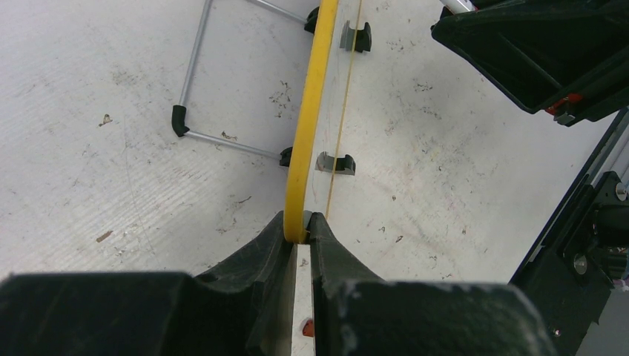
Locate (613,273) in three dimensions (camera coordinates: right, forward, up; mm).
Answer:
(448, 473, -136)

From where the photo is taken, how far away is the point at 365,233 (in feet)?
1.096

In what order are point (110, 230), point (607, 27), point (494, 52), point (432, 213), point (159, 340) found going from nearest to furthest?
1. point (159, 340)
2. point (607, 27)
3. point (494, 52)
4. point (110, 230)
5. point (432, 213)

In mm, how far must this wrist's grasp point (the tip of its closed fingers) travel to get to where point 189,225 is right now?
157

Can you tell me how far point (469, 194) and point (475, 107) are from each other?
0.117 metres

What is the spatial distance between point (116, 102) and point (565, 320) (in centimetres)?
58.9

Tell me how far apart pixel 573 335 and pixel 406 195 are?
12.95 inches

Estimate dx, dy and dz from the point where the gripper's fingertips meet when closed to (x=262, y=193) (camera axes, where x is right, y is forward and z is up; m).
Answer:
(-0.041, 0.147, 0.006)

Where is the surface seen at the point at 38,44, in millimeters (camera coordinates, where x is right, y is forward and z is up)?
(-210, 243, 105)

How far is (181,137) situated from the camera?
275 millimetres

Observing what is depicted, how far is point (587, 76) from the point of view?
162mm

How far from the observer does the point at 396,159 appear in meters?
0.359

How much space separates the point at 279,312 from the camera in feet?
0.270

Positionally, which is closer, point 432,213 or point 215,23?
point 215,23

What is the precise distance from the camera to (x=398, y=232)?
35.0cm

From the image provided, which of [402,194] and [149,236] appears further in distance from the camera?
[402,194]

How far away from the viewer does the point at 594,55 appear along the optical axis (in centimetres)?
16.3

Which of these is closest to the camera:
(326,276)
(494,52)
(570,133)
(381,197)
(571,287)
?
(326,276)

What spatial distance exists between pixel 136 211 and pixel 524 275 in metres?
0.461

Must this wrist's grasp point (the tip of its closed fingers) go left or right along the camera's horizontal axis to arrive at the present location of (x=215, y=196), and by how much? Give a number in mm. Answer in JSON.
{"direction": "left", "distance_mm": 80}

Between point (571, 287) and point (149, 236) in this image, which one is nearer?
point (149, 236)

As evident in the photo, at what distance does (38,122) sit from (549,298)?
1.933ft

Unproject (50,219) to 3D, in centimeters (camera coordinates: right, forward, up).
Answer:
(-19.4, 23.4, -2.7)

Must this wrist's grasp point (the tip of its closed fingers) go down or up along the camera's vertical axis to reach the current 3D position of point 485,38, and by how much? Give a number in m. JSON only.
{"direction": "up", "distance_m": 0.101}

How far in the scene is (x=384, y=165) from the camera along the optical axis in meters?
0.352

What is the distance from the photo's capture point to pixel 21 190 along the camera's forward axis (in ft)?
0.752

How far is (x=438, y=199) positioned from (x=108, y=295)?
1.254 feet
